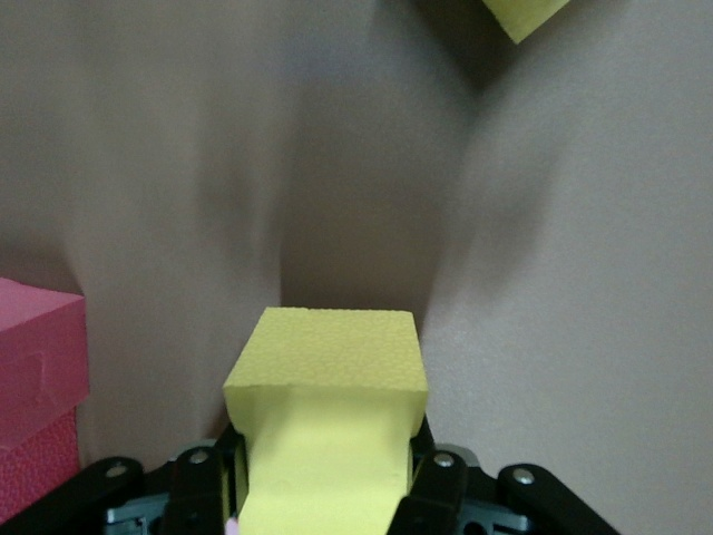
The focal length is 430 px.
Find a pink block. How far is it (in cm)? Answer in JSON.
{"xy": [42, 333], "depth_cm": 19.7}
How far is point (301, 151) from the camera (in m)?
0.180
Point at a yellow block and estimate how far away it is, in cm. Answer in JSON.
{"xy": [325, 389], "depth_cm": 12.2}
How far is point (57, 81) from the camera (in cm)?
19.0
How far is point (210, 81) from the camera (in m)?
0.179
